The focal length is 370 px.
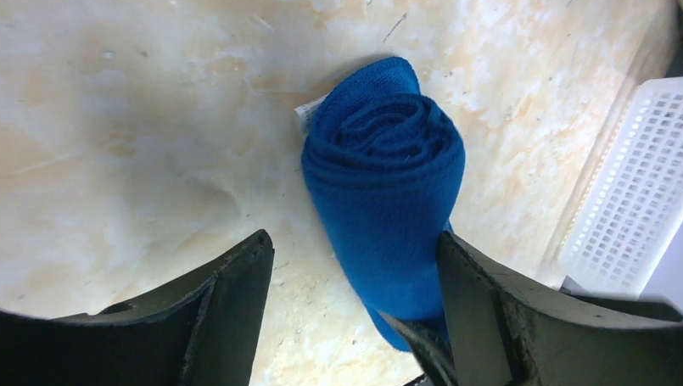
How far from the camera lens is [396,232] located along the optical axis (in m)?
0.15

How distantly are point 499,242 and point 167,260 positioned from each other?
31.5 centimetres

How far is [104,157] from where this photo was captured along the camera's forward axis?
0.12m

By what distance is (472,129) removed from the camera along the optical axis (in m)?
0.25

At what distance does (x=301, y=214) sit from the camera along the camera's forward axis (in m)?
0.18

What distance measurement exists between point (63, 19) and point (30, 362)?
9.5 cm

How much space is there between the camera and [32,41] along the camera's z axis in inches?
3.86

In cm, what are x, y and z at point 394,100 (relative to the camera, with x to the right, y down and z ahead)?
(2.3, -4.0, 16.0)

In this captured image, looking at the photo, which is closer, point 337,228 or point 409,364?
point 337,228

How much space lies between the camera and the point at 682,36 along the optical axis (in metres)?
0.50

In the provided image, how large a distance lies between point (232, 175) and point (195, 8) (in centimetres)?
6.1

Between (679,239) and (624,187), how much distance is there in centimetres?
8.2

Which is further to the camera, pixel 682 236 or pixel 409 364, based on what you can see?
pixel 682 236

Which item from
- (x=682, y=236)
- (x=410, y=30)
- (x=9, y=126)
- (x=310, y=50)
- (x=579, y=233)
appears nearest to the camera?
(x=9, y=126)

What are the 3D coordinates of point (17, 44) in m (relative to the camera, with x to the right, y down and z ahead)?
(-0.084, -0.038, 0.096)

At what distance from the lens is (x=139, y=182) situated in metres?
0.13

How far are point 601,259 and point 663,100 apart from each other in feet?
0.70

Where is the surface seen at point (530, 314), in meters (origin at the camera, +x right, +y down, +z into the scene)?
(0.037, 0.024, 0.071)

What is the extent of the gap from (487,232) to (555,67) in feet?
0.50

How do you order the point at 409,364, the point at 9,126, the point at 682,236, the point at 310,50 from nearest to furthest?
the point at 9,126, the point at 310,50, the point at 409,364, the point at 682,236

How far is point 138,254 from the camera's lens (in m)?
0.14

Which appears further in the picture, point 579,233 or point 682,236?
point 579,233

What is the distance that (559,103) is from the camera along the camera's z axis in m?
0.33
